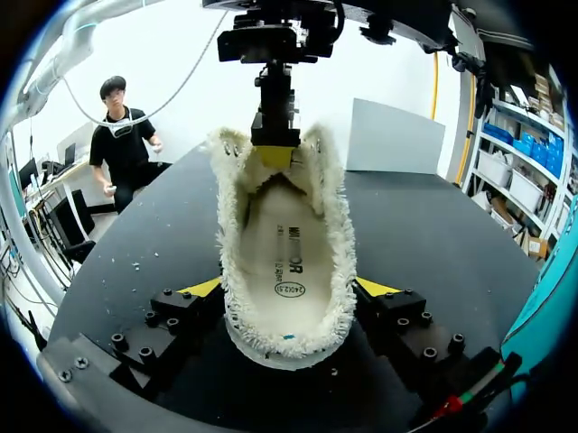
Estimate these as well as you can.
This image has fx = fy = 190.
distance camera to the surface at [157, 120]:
45 inches
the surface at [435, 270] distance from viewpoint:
5 inches
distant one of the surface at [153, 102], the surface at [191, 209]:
the surface at [153, 102]
